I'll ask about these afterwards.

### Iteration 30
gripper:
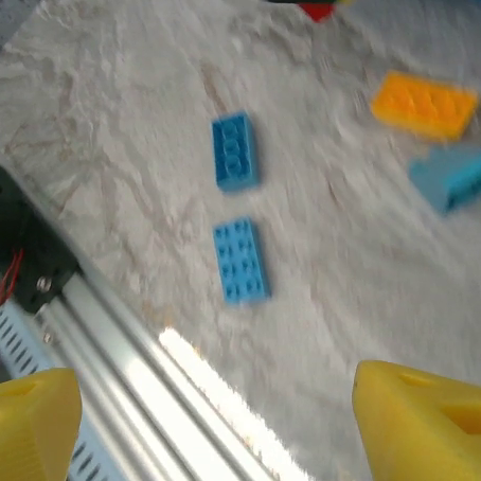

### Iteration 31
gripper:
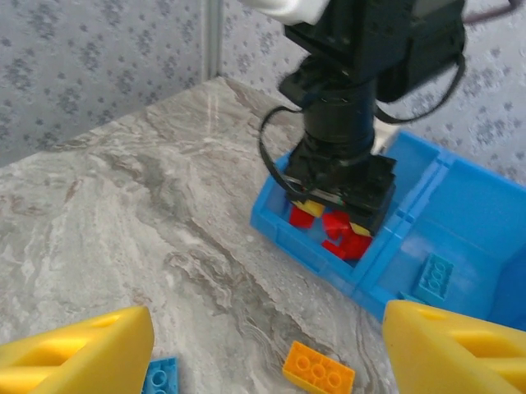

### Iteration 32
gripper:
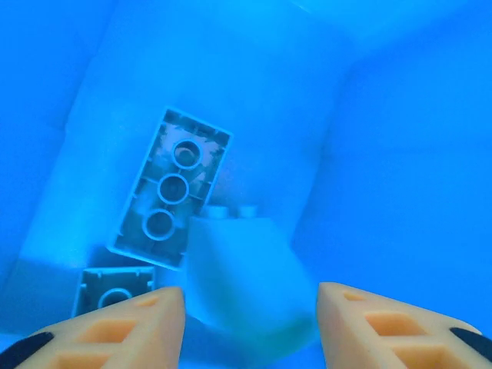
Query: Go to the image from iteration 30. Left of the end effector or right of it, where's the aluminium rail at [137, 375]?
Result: left
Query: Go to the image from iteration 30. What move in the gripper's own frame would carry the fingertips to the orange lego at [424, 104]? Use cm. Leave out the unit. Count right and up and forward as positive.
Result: (15.3, 2.6, 23.4)
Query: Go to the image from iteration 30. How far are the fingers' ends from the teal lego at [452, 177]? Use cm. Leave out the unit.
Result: 22.0
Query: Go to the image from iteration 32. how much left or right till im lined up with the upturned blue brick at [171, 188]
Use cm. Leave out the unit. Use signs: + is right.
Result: -3.6
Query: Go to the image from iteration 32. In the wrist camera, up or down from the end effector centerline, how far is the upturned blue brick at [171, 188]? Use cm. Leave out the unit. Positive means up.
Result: 1.0
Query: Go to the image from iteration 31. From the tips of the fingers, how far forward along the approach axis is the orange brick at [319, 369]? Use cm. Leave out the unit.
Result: 13.6
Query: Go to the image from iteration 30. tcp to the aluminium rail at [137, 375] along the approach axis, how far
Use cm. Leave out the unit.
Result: 18.6
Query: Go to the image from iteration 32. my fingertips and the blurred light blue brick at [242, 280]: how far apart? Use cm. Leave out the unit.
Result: 0.6
